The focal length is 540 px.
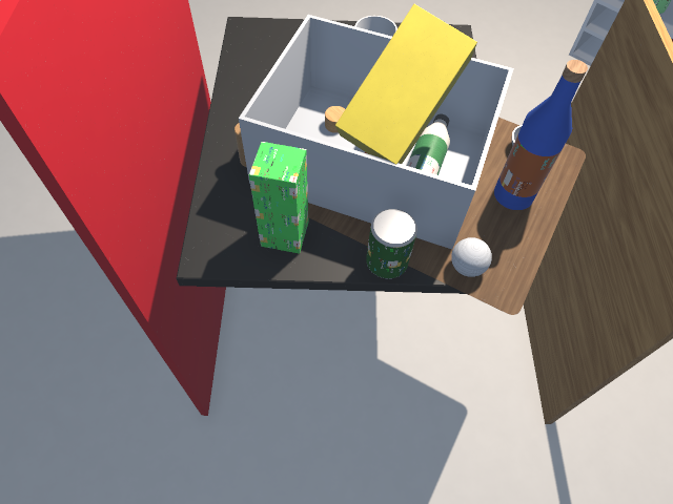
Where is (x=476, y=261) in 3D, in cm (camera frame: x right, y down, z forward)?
(23.1, 1.6, 89.4)

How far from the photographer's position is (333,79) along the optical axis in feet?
3.752

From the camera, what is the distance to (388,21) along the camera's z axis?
3.770 ft

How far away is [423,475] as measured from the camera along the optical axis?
1566 millimetres

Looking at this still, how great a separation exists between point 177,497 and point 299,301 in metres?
0.689

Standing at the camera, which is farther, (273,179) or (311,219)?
(311,219)

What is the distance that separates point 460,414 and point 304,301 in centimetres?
61.5

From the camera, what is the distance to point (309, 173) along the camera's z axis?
3.105 feet

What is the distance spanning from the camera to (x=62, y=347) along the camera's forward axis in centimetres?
174.0

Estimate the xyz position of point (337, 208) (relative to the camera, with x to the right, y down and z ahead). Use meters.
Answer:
(0.001, -0.080, 1.001)

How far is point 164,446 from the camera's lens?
1.588 m

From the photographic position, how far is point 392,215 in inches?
34.40

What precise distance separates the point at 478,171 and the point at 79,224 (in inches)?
23.61

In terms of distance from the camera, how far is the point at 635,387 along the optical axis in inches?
67.71

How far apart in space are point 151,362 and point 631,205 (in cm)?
141.6

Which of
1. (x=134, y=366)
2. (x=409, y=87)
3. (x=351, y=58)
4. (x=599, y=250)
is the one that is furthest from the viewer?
(x=134, y=366)

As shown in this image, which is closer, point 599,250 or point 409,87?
point 409,87
